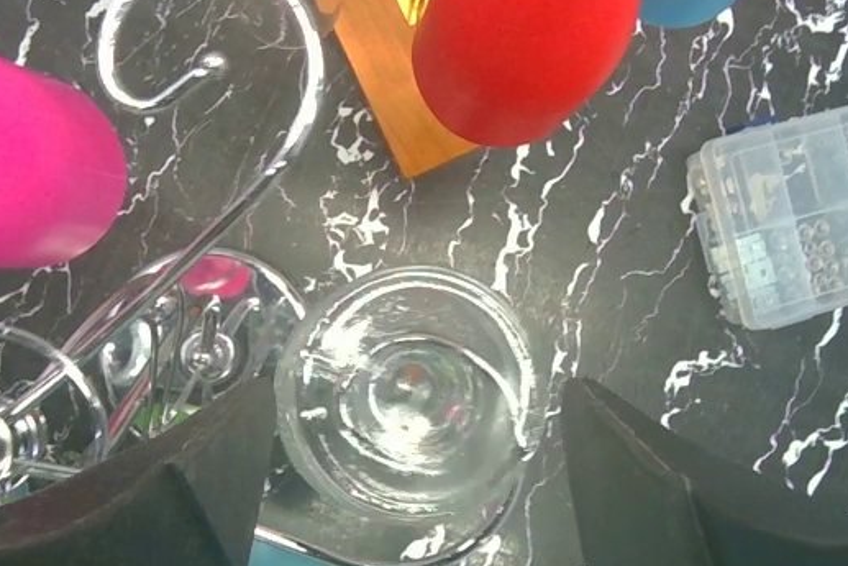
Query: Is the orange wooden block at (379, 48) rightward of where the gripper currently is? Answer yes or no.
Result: No.
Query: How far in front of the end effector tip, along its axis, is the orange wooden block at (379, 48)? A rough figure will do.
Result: About 0.35 meters.
